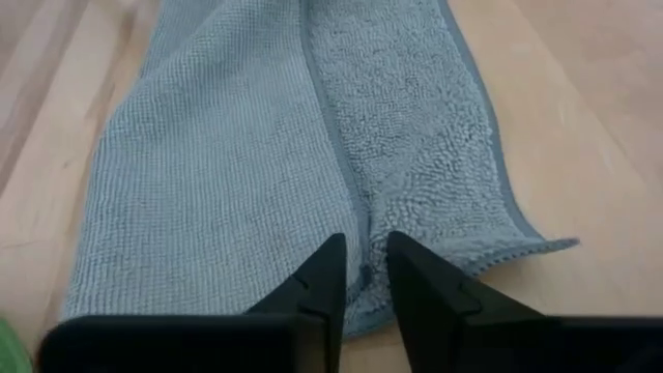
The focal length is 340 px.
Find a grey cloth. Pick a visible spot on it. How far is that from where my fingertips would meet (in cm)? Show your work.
Where the fingertips would meet: pixel (365, 245), depth ≈ 10.9 cm
Grey cloth: pixel (303, 125), depth ≈ 15.1 cm
Forward = object depth − fingertip depth = 15.1 − 10.9 = 4.2 cm
Right of the fingertips ≈ -2.4 cm
Down from the fingertips ≈ -4.7 cm
Distance = √(forward² + right² + down²) = √(4.2² + (-2.4)² + (-4.7)²) = 6.7 cm
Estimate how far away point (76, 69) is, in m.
0.218
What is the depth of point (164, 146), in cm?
15.6
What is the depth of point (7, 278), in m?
0.145
